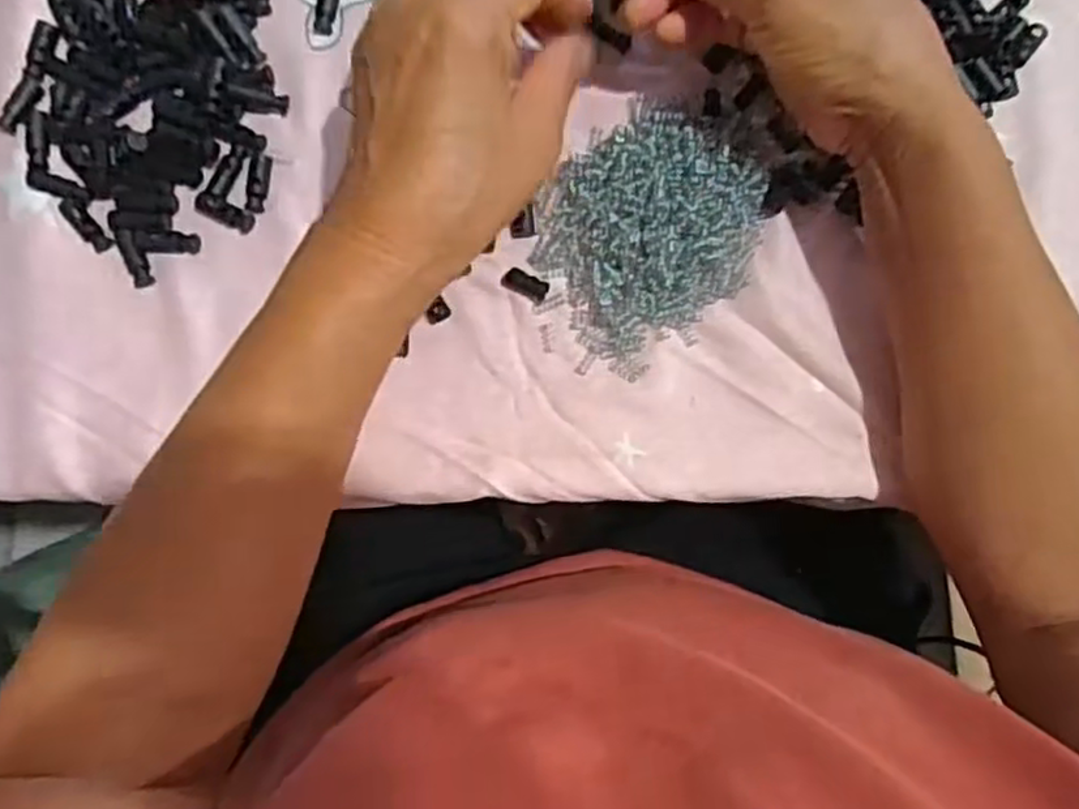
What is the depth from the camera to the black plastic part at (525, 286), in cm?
37.4
